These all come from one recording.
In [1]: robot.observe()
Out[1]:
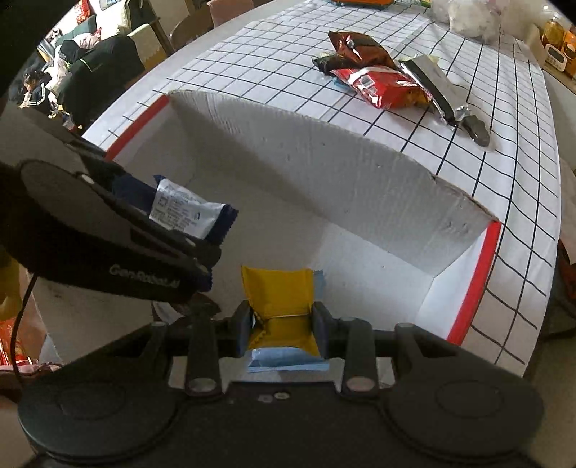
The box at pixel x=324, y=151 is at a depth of 17.0 centimetres.
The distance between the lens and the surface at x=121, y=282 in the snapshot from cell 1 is 7.5 centimetres.
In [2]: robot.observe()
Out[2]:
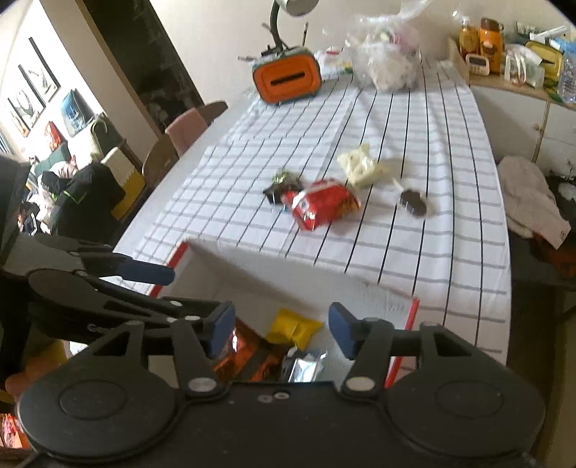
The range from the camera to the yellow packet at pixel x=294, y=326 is 29.6 centimetres.
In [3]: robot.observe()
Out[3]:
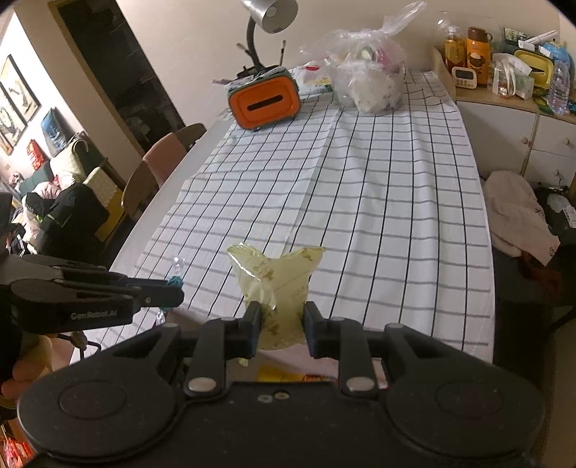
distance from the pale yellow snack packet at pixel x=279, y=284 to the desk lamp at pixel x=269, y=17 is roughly 77.0 centimetres
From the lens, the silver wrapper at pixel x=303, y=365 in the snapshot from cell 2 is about 25.2 centimetres away.
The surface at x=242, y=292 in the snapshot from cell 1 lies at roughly 22.6 centimetres from the camera.
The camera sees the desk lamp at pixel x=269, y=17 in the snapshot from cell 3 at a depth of 56.9 centimetres.
